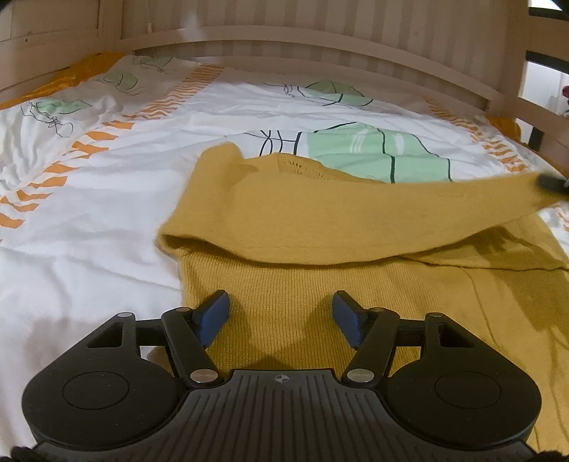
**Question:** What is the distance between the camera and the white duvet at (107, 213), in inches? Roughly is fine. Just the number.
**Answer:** 7

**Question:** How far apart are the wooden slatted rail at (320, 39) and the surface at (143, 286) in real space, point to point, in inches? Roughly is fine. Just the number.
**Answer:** 43

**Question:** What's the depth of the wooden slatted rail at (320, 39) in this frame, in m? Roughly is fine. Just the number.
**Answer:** 0.83

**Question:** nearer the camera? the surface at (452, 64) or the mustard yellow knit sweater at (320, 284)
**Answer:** mustard yellow knit sweater at (320, 284)

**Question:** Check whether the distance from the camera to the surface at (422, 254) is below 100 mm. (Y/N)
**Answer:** N.

